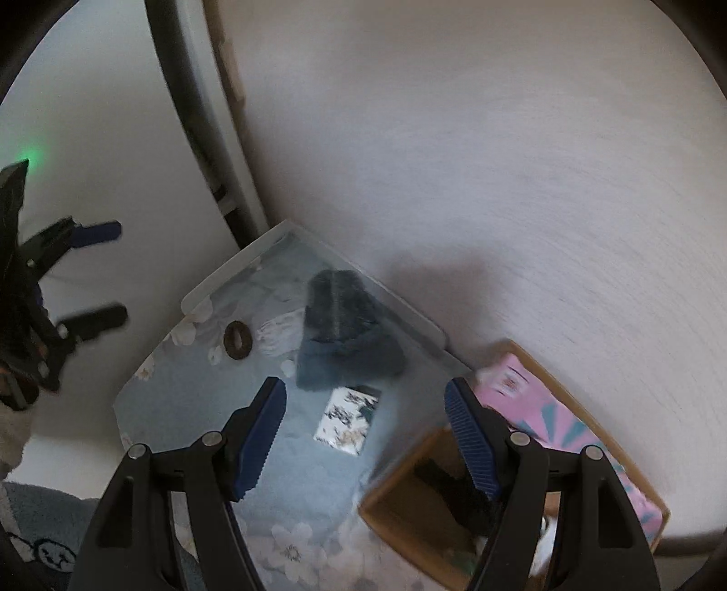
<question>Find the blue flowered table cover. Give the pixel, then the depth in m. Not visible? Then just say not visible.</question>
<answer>(196, 387), 0.278 m</answer>
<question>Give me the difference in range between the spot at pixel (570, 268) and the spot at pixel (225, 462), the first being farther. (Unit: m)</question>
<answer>~0.071 m</answer>
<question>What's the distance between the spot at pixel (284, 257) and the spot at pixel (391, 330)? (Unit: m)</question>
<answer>~0.178 m</answer>
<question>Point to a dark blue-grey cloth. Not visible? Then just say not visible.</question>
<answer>(346, 337)</answer>
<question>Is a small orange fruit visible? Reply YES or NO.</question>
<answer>NO</answer>
